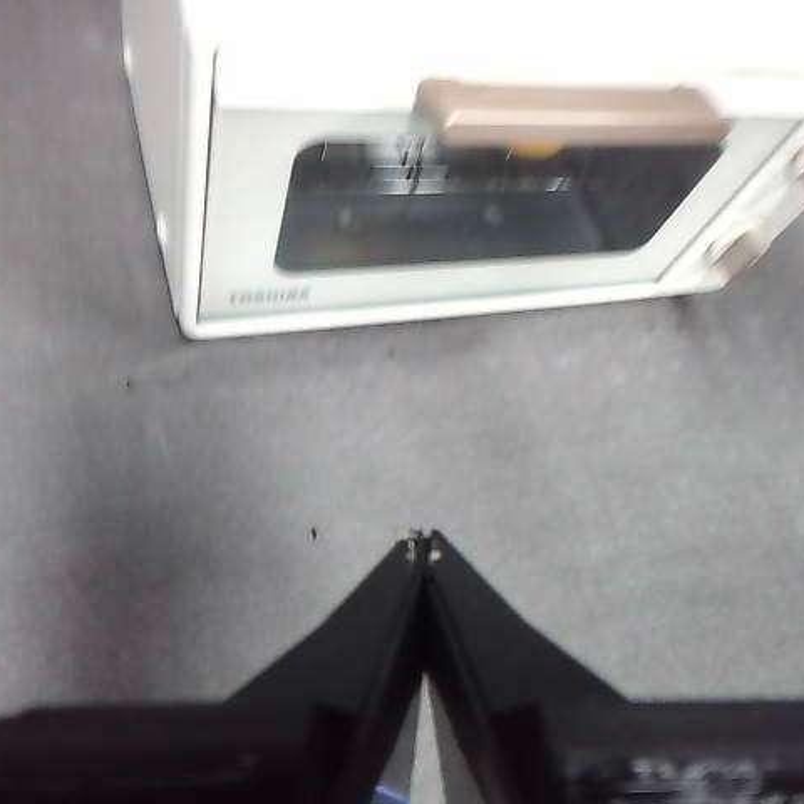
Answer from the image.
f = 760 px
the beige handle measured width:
0.9 inches
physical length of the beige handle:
5.2 inches
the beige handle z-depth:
11.1 inches
